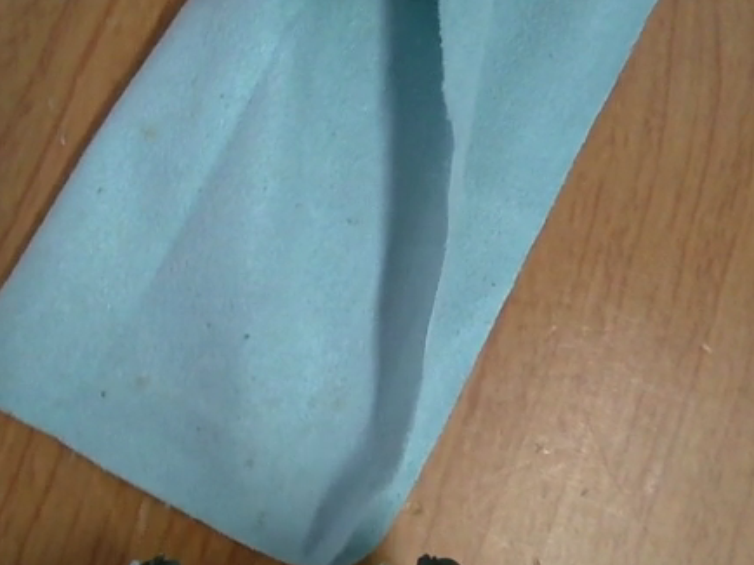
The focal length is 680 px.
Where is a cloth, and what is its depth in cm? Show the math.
Position in the image: (261, 282)
Edges: (143, 65), (522, 271)
Apparent size = √((522 - 143)² + (271 - 65)²) = 431 px
Physical size ≈ 6.9 cm
Distance = focal length · physical size / apparent size = 680 · 6.9 / 431 = 10.9 cm
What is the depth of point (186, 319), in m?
0.10
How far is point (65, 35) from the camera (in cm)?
10.7
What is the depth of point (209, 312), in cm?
10.6
